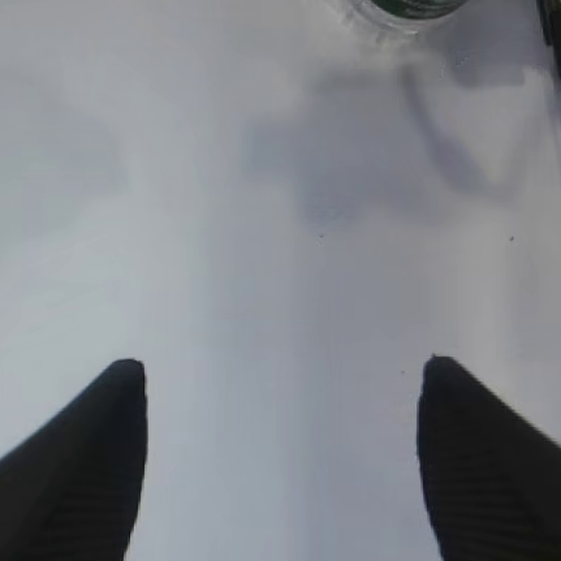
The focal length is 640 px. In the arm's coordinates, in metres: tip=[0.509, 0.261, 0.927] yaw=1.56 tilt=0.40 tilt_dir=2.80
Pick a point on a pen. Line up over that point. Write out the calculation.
Pen: at (560, 21)
Going straight down, the gripper lands at: (231, 313)
Gap right in the image: about 0.139 m
Gap up in the image: about 0.125 m
Image right, in the arm's axes = (cos(yaw), sin(yaw)) = (cos(1.56), sin(1.56)) = (0.011, 1.000)
Image up, in the arm's axes = (-sin(yaw), cos(yaw)) = (-1.000, 0.011)
Move = gap right * image right + gap up * image up = 0.139 * (0.011, 1.000) + 0.125 * (-1.000, 0.011) = (-0.123, 0.140) m
Target = tip + move = (0.509, 0.261) + (-0.123, 0.140) = (0.386, 0.401) m
Length of the move = sqrt((-0.123)^2 + 0.140^2) = 0.186 m
Lined up already (within 0.02 m)? 0.186 >= 0.02, so no
